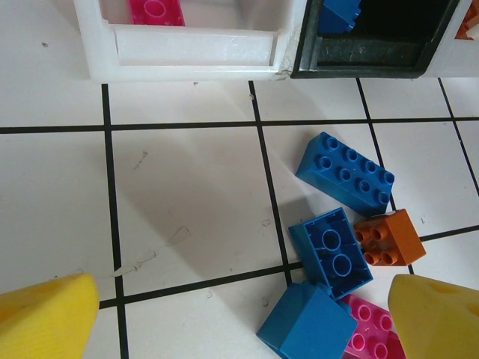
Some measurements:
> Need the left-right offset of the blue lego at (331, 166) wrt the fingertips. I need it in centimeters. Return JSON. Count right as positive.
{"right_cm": 6.0}
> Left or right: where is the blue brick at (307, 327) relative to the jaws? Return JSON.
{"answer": "right"}
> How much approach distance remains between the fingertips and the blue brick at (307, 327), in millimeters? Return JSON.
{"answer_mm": 34}
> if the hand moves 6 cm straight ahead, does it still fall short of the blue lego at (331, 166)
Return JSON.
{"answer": true}
